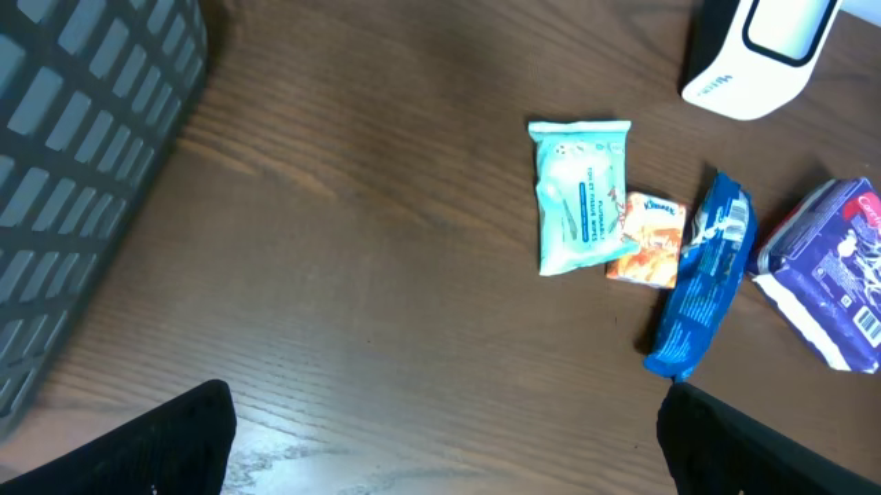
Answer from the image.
Is the purple pack located on the left relative to the gripper in this image?
Answer:
no
State the lateral offset of the pale green packet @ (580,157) with respect to the gripper tips.
Answer:
Roughly 11.2 centimeters right.
How much further along its pointing direction must the tool tip go to reach the level of the purple pack?
Answer:
It's 25.8 centimeters.
